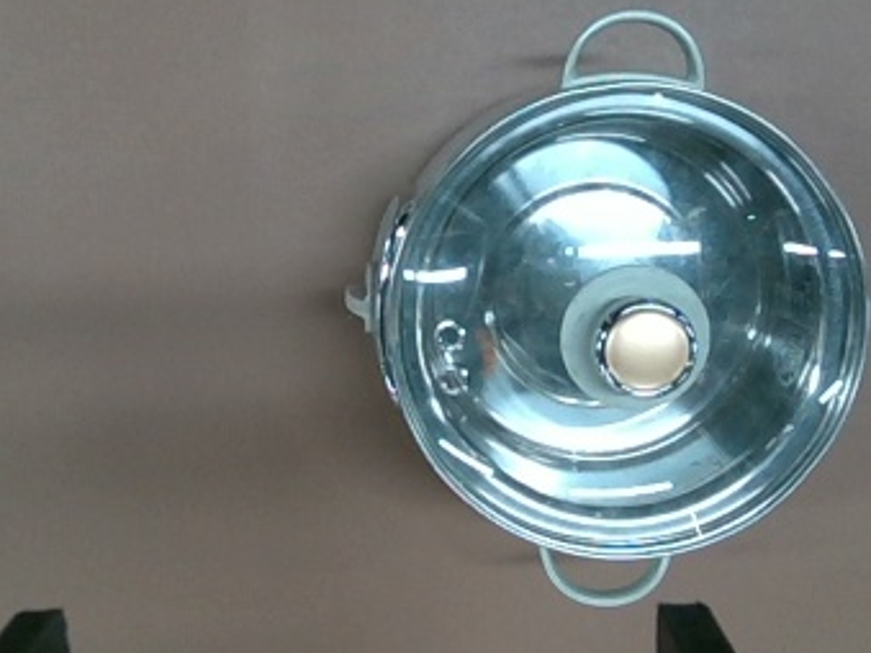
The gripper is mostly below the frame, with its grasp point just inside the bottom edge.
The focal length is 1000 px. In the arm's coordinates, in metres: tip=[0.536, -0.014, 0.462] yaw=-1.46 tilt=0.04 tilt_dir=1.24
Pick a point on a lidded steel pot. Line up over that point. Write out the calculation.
Lidded steel pot: at (625, 325)
Spot straight below the gripper: (424, 309)
Error right in the picture ≈ 0.091 m
Error up in the picture ≈ 0.001 m
Picture right, in the arm's axes = (cos(yaw), sin(yaw)) = (cos(-1.46), sin(-1.46)) = (0.111, -0.994)
Picture up, in the arm's axes = (-sin(yaw), cos(yaw)) = (0.994, 0.111)
Move = error right * picture right + error up * picture up = 0.091 * (0.111, -0.994) + 0.001 * (0.994, 0.111) = (0.011, -0.090) m
Goal = tip + move = (0.536, -0.014) + (0.011, -0.090) = (0.547, -0.104) m
Length of the move = sqrt(0.011^2 + (-0.090)^2) = 0.091 m
Lined up already (within 0.02 m)? 0.091 >= 0.02, so no
